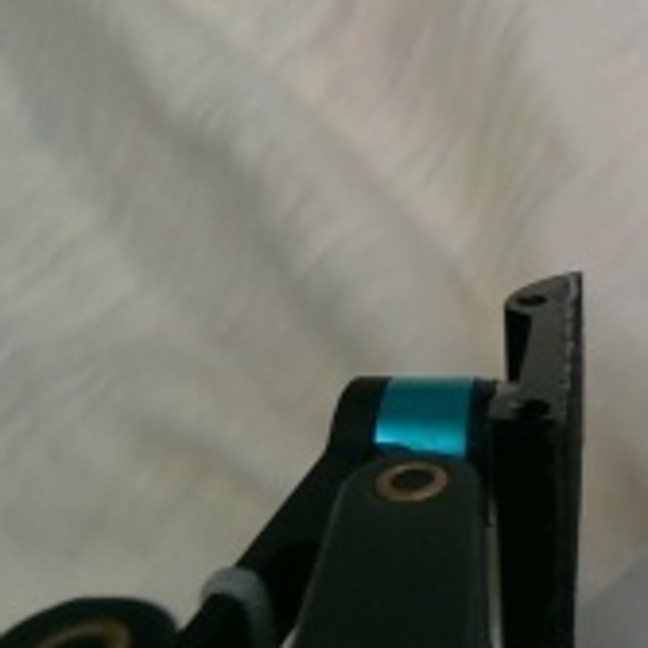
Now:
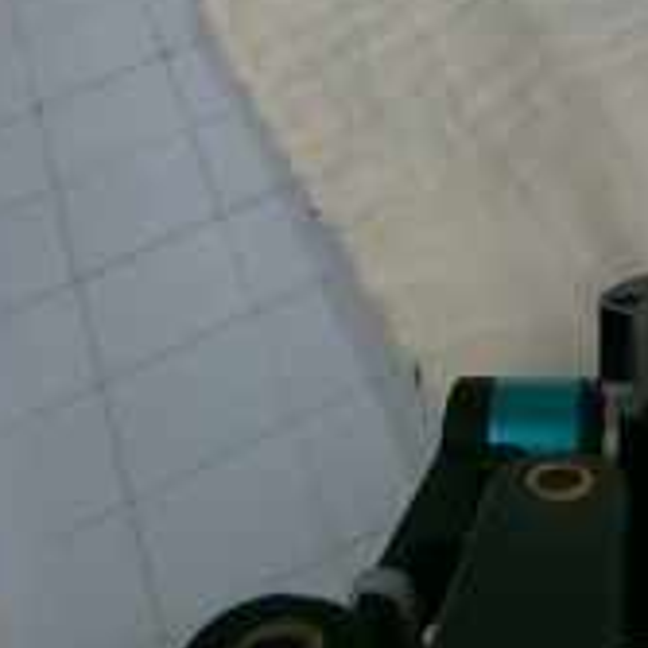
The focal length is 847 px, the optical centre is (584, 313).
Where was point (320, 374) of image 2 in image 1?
out of view
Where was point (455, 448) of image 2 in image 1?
on the gripper
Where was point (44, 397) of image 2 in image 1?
out of view
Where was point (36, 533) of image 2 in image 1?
out of view
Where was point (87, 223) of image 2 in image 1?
out of view
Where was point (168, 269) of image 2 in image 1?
out of view
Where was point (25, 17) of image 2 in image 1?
out of view
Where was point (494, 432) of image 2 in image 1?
on the gripper
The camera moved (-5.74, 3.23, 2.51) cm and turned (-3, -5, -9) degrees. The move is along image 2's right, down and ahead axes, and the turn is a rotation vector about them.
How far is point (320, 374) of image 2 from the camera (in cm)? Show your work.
Same point in image 1: out of view, so can't triangulate
Depth by eye ≈ 11.8 cm
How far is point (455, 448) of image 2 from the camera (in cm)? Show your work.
Same point in image 1: it moves with the camera, so can't triangulate
Depth by eye ≈ 7.9 cm
